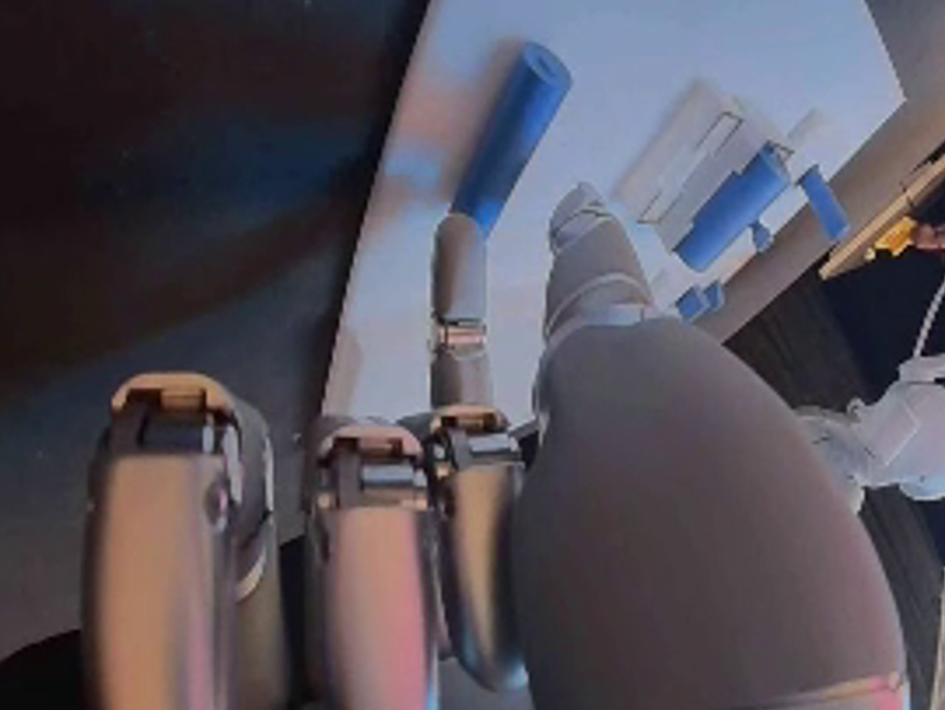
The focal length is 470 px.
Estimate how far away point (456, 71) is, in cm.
10.3
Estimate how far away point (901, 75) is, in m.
0.25
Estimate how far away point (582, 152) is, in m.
0.15
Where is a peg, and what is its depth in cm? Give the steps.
Position in the image: (509, 127)
Edges: (469, 215), (551, 52)
Size in pixels = sqrt((551 - 469)^2 + (215 - 52)^2) = 182 px
Physical size: about 4.2 cm
Depth = focal length * physical size / size in pixels = 470 * 4.2 / 182 = 10.8 cm
